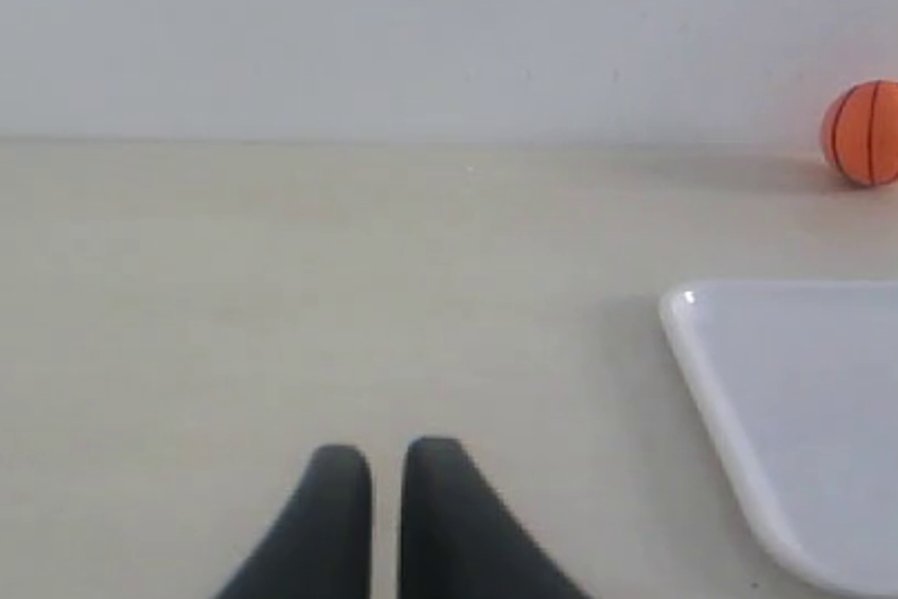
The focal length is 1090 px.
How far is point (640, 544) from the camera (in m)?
0.391
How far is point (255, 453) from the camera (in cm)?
43.3
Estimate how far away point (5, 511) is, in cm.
40.6
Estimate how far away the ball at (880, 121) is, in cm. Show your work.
Actual size ≈ 6.0 cm
Opposite edges: (880, 81), (880, 185)
Size in the image = 185 − 81 = 104 px
Depth = focal length × actual size ÷ size in the image = 1090 × 6.0 ÷ 104 = 62.9 cm
